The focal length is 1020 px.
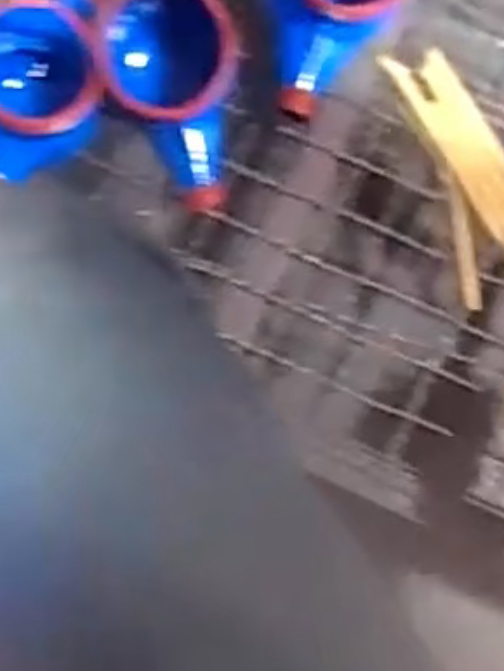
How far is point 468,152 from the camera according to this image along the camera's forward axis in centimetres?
68.5

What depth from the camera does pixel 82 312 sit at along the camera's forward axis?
0.353 metres

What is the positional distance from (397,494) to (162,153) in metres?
0.260

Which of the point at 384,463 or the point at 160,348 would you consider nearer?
the point at 160,348

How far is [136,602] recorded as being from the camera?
0.362 metres

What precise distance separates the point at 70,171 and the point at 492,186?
27.6 cm

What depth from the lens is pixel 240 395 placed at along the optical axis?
0.380m

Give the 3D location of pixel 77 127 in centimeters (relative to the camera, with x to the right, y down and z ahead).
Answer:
(-10.7, -12.5, 63.9)

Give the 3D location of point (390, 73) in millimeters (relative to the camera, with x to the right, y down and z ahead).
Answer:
(89, -166, 690)

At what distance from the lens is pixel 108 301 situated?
360mm

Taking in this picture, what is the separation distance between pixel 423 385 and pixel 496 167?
0.147 metres

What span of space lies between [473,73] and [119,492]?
471 mm

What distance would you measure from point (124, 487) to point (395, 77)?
1.373 feet

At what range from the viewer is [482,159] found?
685mm

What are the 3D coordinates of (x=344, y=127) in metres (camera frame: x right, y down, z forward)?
(0.060, -0.134, 0.696)

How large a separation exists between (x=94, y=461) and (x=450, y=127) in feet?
1.365

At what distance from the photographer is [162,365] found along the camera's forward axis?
36.6 cm

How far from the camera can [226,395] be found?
1.237ft

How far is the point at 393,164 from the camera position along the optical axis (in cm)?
69.4

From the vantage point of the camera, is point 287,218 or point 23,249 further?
point 287,218
